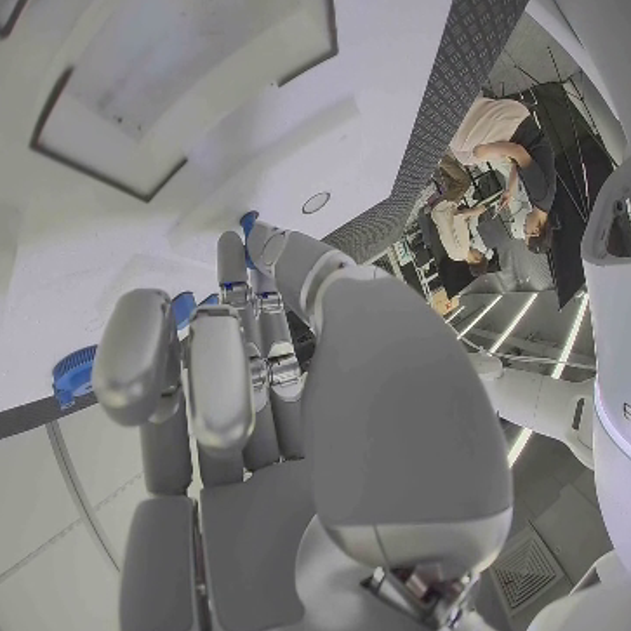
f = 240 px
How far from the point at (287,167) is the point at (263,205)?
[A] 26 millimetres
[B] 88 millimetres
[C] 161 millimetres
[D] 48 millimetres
A
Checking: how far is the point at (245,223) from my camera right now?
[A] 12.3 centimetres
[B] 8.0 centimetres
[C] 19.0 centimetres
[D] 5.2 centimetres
A
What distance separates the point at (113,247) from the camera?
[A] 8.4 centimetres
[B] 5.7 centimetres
A
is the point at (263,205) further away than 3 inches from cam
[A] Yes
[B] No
A
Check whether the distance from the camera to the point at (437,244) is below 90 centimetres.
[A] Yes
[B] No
B
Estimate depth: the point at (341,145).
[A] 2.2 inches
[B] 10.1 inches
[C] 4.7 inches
C
